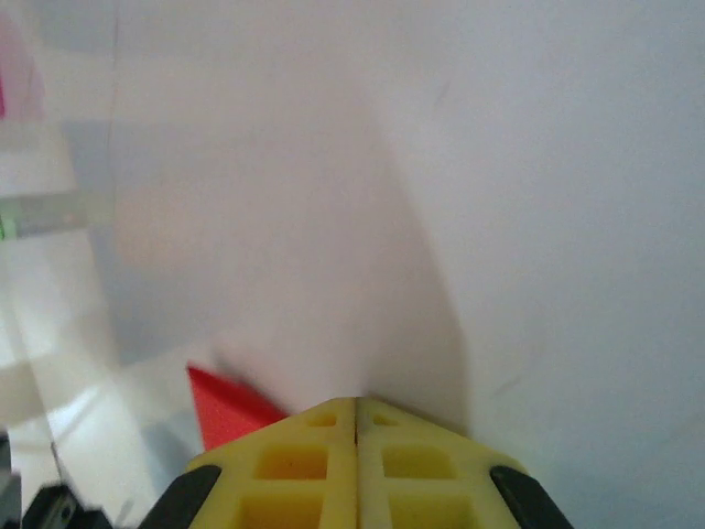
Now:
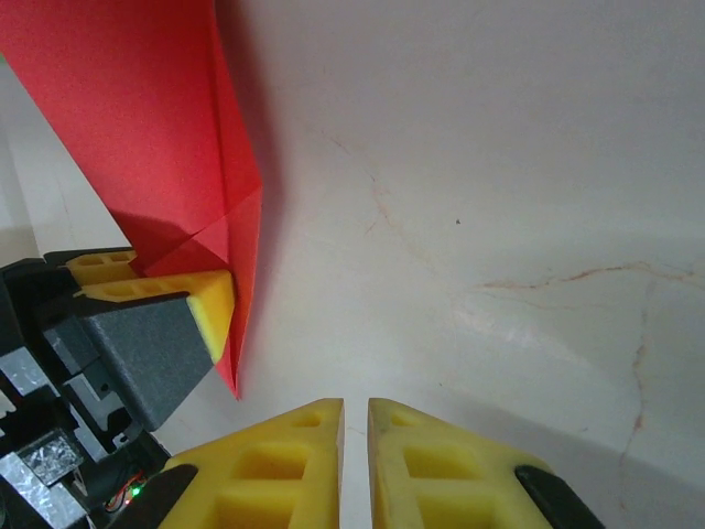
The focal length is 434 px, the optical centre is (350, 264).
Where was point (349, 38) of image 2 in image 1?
[174, 351]
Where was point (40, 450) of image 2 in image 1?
out of view
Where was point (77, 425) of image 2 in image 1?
out of view
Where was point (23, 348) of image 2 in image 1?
out of view
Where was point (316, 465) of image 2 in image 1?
on the gripper
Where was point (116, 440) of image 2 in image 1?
out of view
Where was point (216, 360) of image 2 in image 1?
out of view
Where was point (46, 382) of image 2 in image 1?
out of view
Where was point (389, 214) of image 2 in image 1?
hidden
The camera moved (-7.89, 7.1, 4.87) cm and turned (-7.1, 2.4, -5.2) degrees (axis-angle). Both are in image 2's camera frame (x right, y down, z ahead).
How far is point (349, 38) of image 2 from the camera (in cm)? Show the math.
Match in image 1: (174, 351)
Lens distortion: small
Without the rotation = (174, 351) rotated by (7.1, -2.4, 5.2) degrees = (150, 280)
Shift in y = 280 - 38 = 242 px
Pixels from centre = 280 - 264 = 16 px
Depth = (focal length * move down - pixels from centre * move ahead) / shift = (434 * 7.1 - 16 * 4.87) / 242 = (3081.4 - 77.92) / 242 = 3003.48 / 242 = 12.4 cm
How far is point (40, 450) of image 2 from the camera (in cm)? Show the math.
Match in image 1: out of view, so can't triangulate
Depth by eye: about 13.3 cm
